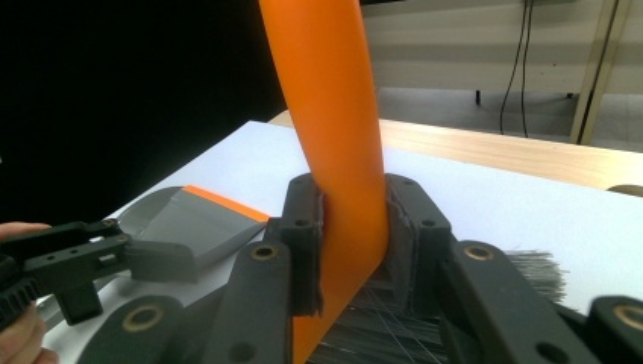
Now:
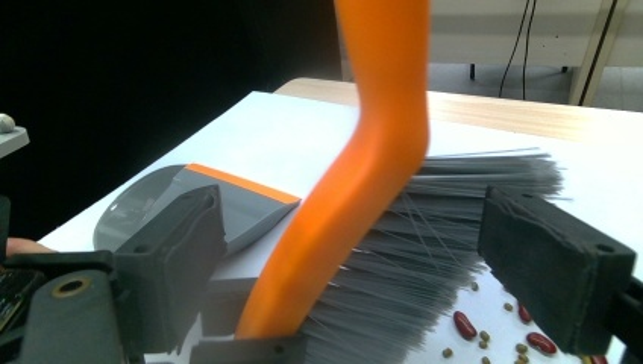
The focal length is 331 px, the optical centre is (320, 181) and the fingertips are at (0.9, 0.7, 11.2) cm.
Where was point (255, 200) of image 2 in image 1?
[233, 218]
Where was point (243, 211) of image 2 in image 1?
[221, 226]
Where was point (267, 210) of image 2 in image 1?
[242, 226]
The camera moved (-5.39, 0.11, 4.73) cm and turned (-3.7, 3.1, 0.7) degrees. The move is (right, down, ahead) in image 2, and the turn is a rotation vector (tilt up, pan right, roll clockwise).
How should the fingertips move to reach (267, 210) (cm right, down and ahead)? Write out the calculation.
Same point in image 1: (242, 226)
Lens distortion: small
With the camera's turn undone = (242, 226) rotated by (3.7, -3.1, -0.7) degrees = (224, 206)
Disparity in x = 224 − 267 = -43 px
Pixels from centre = 224 − 320 = -96 px
Depth = (focal length × move right − pixels from centre × move ahead) / disparity = (331 × (-5.39) − (-96) × 4.73) / (-43) = (-1784.09 − (-454.08)) / (-43) = -1330.01 / (-43) = 30.9 cm
Right of the camera = (x − centre x) × depth / focal length = (267 − 320) × 30.9 / 331 = -4.9 cm
Down from the camera = (y − centre y) × depth / focal length = (210 − 181) × 30.9 / 331 = 2.7 cm
From the fingertips = (right, down, depth) − fingertips = (-4.9, 2.7, 30.9) − (0.9, 0.7, 11.2) = (-5.8, 2.0, 19.7) cm
Between the fingers? no
